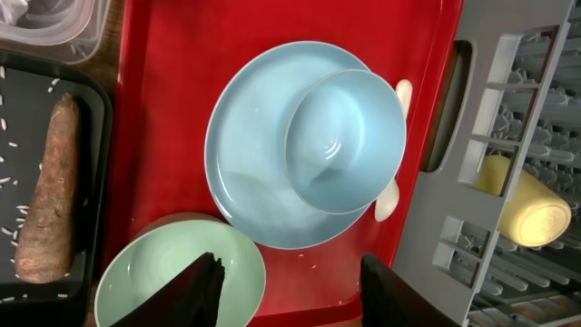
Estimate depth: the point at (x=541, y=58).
The depth is 25.6 centimetres.
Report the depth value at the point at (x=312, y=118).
About 27.1 centimetres.
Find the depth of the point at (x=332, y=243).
The point at (x=332, y=243) sits about 32.0 centimetres away.
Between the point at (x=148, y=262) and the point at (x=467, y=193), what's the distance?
That's roughly 30.7 centimetres.
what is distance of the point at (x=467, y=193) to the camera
I'd say 29.8 centimetres.
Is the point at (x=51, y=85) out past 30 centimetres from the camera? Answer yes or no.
no
